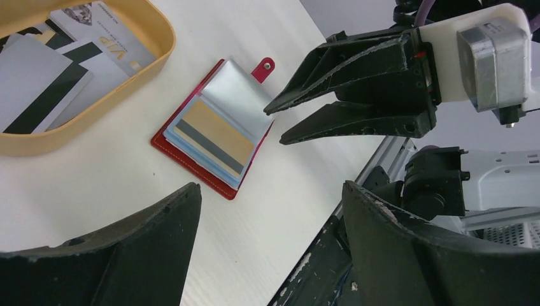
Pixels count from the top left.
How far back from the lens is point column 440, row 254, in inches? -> The distance from the camera to point column 440, row 254 is 2.4 inches.
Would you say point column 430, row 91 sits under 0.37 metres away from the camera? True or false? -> True
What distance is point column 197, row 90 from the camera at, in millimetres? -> Measured from the camera, point column 197, row 90 is 320 millimetres away.
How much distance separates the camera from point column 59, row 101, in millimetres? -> Point column 59, row 101 lies at roughly 217 millimetres from the camera.
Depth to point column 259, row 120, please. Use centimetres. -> Measured from the camera, point column 259, row 120 is 35.6 centimetres away.
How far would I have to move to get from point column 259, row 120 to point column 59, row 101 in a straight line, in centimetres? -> Point column 59, row 101 lies at a distance from point column 259, row 120 of about 20.6 centimetres.
